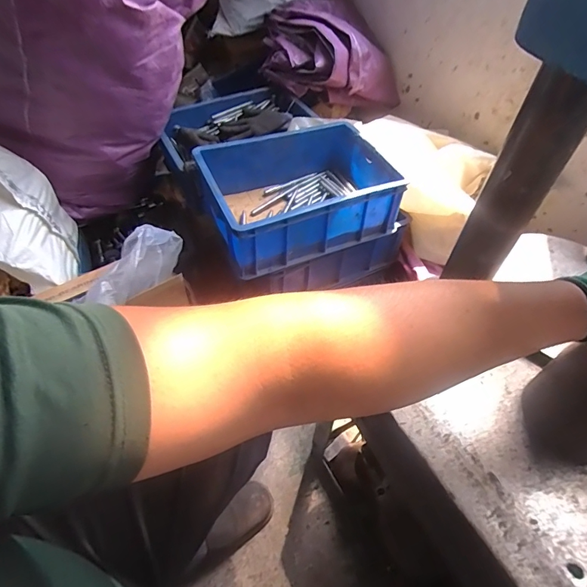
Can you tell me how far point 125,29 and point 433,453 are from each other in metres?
0.825

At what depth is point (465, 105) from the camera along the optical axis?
1.086 meters

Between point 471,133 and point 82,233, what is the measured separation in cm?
113.6

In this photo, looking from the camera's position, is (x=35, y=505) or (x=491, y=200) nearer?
(x=35, y=505)

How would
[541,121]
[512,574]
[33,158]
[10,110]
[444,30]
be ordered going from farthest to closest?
[444,30]
[33,158]
[10,110]
[512,574]
[541,121]

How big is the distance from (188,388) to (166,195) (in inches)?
38.99

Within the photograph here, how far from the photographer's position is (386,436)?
800 mm

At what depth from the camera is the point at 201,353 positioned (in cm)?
23.2

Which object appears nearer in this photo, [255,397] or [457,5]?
[255,397]

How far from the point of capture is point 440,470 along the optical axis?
1.522 ft

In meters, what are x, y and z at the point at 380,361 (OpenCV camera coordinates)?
(0.054, 0.042, 0.249)

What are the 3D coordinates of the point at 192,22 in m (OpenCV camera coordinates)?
(-0.350, -0.948, 1.391)

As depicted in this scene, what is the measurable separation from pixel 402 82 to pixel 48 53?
37.97 inches

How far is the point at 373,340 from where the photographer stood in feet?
0.808

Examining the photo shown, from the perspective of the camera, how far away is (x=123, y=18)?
0.680 m

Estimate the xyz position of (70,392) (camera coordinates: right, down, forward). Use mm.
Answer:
(-106, 47, 198)

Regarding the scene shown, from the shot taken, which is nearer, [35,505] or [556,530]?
[35,505]

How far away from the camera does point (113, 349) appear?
0.701 ft

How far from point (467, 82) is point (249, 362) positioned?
44.99 inches

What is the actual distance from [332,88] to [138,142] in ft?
1.777

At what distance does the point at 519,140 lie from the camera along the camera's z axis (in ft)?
1.281

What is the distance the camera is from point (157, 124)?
91.7 centimetres

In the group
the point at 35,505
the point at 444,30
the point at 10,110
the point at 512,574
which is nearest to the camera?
the point at 35,505
